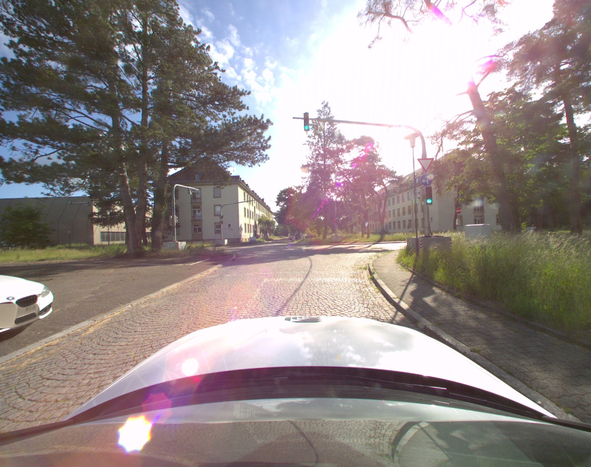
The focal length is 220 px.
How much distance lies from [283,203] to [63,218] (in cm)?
4401

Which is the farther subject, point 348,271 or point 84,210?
point 84,210

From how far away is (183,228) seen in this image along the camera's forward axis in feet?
143

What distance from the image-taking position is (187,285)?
7.61 m

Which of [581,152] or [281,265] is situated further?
[581,152]

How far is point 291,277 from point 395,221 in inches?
2489

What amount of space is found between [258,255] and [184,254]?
535cm

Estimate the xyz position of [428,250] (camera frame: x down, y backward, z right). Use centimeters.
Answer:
(68, -850, 496)

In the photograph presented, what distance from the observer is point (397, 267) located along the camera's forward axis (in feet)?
29.3

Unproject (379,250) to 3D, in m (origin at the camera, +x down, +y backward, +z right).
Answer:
(1.51, -19.01, 6.90)

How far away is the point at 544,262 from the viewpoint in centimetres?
387

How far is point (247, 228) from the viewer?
50.8m

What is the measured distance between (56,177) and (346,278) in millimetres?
14995

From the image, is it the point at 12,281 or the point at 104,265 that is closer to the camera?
the point at 12,281

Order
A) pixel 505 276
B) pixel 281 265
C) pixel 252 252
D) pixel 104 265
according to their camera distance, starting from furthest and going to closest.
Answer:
1. pixel 252 252
2. pixel 104 265
3. pixel 281 265
4. pixel 505 276

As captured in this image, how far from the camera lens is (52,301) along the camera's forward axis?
4.17m

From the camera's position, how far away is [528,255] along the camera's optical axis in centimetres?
461

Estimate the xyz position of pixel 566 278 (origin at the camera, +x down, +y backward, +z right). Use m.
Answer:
(0.73, -3.54, 4.27)

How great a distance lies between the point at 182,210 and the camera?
43.5 meters

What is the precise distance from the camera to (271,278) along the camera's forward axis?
7.62m

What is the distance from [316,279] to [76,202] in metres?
56.9

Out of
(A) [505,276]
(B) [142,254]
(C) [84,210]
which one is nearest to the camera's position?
(A) [505,276]

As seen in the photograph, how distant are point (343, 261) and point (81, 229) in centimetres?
5455
